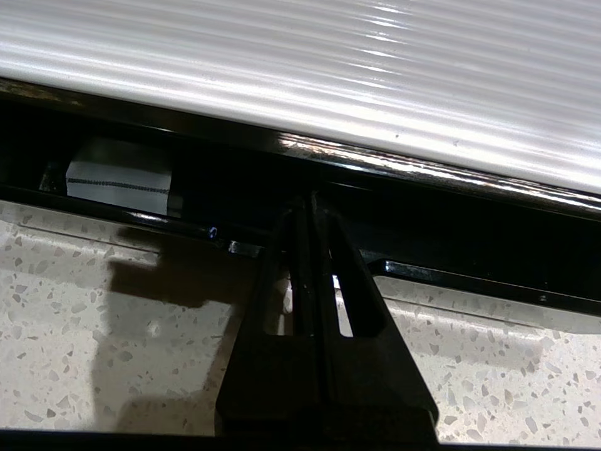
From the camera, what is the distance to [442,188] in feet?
0.34

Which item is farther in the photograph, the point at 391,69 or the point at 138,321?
the point at 138,321

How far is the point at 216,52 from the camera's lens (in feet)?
0.35

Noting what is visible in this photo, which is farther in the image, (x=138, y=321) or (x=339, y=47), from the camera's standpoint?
(x=138, y=321)

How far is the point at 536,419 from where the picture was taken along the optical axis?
0.15m

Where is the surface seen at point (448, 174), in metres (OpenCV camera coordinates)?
(0.037, -0.013, 0.106)

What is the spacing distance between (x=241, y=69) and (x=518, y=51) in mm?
77

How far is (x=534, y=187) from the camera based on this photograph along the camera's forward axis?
0.11m

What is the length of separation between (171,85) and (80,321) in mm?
95

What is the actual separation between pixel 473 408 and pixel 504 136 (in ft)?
0.32

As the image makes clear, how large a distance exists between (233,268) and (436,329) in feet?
0.26

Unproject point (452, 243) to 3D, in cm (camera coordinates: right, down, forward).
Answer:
(5.5, 0.7, 15.4)

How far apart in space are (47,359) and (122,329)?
2.8cm

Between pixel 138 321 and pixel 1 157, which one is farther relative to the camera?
pixel 138 321

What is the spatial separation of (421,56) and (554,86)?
3.7 centimetres

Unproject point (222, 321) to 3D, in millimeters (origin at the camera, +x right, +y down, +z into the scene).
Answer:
(-30, 36, 150)

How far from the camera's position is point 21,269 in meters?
0.15

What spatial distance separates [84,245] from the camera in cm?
15.1

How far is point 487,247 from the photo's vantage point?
0.15 m

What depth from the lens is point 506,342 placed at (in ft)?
0.52

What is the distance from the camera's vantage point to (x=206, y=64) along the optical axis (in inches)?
4.19
